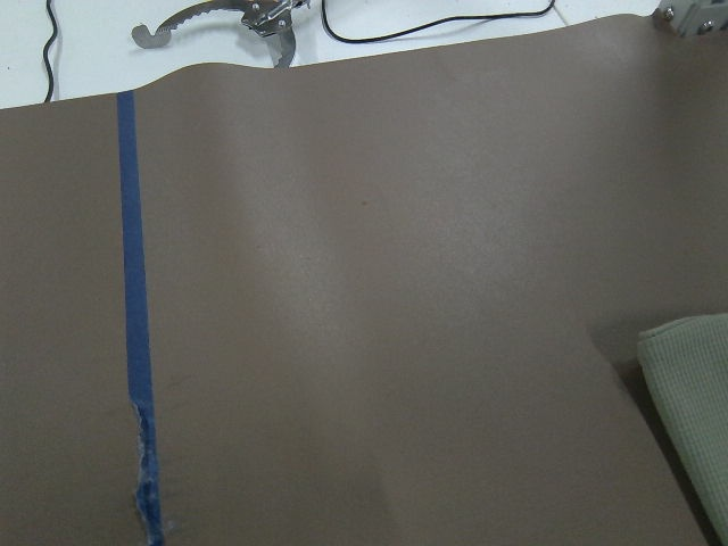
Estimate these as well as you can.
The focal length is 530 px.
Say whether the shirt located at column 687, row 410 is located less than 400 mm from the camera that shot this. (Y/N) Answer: Y
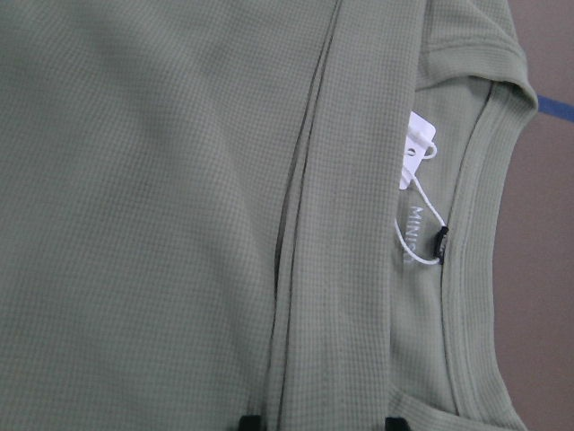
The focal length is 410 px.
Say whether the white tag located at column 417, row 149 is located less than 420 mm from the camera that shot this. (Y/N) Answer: Y
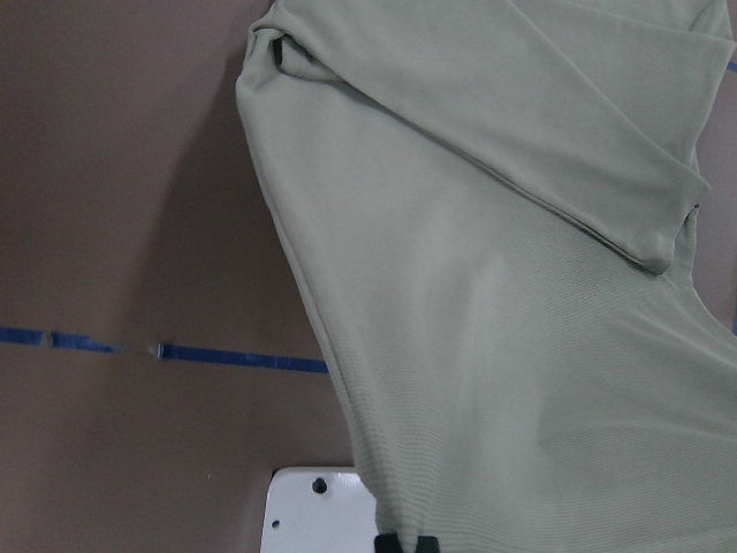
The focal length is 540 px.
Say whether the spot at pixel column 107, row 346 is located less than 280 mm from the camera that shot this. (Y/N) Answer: N
